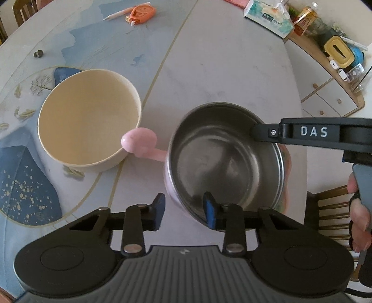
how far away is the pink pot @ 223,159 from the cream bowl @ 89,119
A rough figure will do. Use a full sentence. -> Between the cream bowl @ 89,119 and the pink pot @ 223,159, the distance is 17 centimetres.
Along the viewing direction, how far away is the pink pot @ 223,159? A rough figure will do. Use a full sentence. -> The image puts the pink pot @ 223,159 at a depth of 19 centimetres.
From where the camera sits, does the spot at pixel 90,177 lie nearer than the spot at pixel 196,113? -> Nope
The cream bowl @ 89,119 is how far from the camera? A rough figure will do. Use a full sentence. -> The camera is separated from the cream bowl @ 89,119 by 20 centimetres.
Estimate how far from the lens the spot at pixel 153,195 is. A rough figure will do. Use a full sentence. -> The distance between the lens and the spot at pixel 153,195 is 20 centimetres.
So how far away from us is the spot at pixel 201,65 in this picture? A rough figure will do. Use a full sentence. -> The image puts the spot at pixel 201,65 at a depth of 28 centimetres.
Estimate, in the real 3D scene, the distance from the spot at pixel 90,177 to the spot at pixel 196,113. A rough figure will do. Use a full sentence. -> The straight-line distance between the spot at pixel 90,177 and the spot at pixel 196,113 is 14 centimetres.
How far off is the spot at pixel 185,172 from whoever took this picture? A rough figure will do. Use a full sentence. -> Along the camera's viewing axis, the spot at pixel 185,172 is 17 centimetres out.
